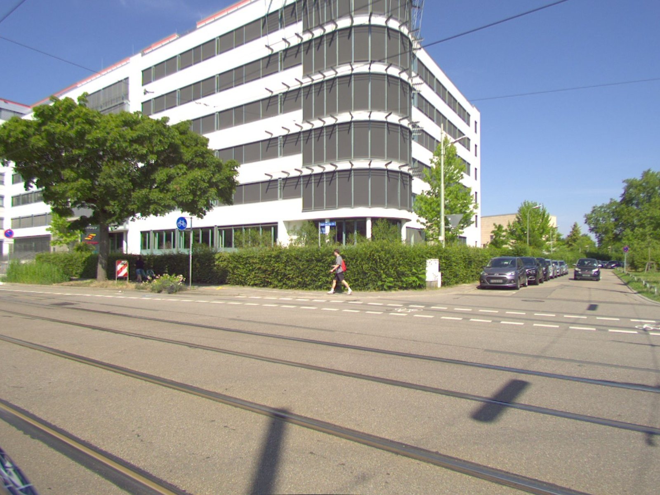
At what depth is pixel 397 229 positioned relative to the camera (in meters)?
23.2

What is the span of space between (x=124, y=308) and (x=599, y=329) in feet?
41.0

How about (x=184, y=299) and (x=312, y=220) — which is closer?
(x=184, y=299)

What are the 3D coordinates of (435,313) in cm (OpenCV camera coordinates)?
(291, 176, 1147)

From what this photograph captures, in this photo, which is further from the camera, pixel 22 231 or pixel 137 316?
pixel 22 231

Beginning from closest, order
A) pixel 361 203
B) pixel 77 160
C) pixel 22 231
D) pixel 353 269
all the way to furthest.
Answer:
pixel 353 269 → pixel 77 160 → pixel 361 203 → pixel 22 231

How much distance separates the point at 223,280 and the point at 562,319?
630 inches

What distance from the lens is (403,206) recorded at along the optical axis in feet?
91.5

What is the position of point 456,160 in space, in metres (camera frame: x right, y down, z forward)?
(8.27, -5.51, 27.09)

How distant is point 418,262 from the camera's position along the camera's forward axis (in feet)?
60.7

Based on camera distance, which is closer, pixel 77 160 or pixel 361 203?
pixel 77 160

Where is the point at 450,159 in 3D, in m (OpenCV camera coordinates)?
(7.60, -5.40, 26.21)

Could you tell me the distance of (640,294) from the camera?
56.6 ft

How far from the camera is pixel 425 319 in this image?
10.4m

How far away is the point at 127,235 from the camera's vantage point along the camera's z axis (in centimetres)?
4065

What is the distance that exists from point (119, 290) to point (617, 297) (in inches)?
838

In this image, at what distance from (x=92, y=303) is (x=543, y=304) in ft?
49.3

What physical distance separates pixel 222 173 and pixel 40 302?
9639 millimetres

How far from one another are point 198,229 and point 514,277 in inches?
1007

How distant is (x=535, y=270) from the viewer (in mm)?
21953

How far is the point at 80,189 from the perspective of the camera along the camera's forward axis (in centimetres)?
1902

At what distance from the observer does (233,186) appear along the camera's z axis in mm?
21321

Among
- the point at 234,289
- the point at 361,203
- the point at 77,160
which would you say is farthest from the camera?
the point at 361,203
